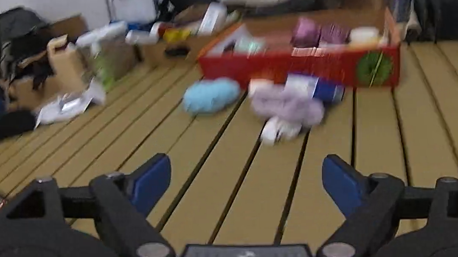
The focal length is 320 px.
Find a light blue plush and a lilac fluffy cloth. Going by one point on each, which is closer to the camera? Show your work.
Light blue plush: at (211, 95), depth: about 46.8 cm
Lilac fluffy cloth: at (287, 106), depth: about 38.9 cm
Depths: 38.9 < 46.8
Closer: lilac fluffy cloth
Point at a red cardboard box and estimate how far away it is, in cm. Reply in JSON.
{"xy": [302, 65], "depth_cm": 47.1}
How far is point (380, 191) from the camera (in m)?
0.085
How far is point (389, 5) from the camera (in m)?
0.719
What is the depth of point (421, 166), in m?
0.284
